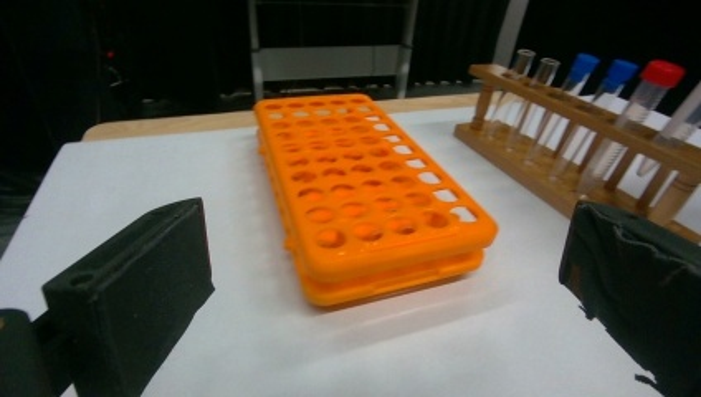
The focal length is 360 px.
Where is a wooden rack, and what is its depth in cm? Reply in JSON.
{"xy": [678, 159], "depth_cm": 23.7}
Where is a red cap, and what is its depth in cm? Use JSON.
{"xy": [663, 73], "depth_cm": 24.3}
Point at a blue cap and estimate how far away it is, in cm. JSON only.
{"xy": [622, 70], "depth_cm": 27.2}
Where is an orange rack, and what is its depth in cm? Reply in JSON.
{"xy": [391, 232], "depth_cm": 21.2}
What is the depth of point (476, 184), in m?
0.355
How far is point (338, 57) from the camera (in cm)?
176.0
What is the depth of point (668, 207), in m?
0.255
